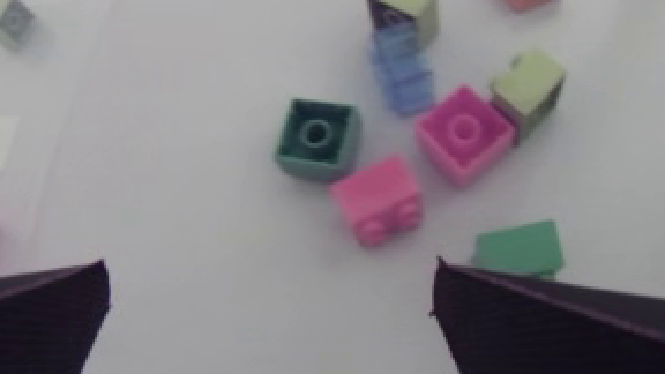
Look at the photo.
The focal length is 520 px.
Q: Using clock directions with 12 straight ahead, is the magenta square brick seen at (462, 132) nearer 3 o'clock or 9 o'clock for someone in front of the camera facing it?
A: 9 o'clock
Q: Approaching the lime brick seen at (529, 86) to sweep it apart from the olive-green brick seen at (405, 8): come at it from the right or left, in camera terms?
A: left
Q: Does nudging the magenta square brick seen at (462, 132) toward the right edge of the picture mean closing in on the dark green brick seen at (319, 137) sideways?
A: no
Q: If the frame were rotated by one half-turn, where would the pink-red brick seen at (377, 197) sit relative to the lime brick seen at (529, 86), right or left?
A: right
